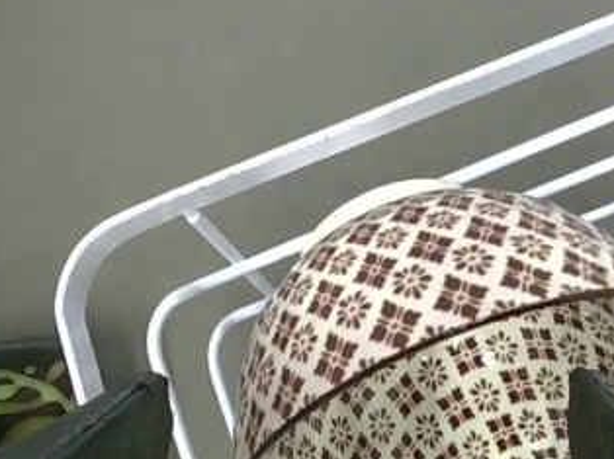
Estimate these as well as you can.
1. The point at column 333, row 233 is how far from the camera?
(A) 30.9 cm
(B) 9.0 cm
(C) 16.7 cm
(C)
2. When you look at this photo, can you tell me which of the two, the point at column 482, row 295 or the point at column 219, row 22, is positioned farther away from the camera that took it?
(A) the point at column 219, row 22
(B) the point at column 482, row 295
(A)
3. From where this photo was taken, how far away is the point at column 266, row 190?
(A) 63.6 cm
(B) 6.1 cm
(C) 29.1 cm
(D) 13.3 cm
(C)
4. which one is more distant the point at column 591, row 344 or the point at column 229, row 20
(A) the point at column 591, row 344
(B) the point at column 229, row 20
(B)
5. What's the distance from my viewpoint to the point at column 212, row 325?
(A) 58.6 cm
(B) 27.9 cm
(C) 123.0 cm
(B)
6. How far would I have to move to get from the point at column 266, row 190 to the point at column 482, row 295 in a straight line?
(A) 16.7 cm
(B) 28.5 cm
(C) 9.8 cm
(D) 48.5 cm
(A)
